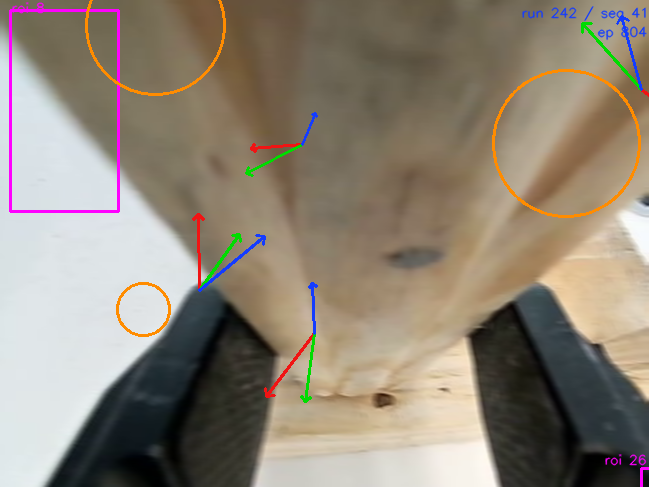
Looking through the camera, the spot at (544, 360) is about 6 centimeters away.
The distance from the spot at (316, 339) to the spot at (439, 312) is 2 centimeters.
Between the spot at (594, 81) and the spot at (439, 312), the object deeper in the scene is the spot at (439, 312).
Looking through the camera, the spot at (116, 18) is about 4 centimeters away.
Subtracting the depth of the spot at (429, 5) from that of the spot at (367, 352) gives 4 centimeters.
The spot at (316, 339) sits 7 centimeters from the camera.
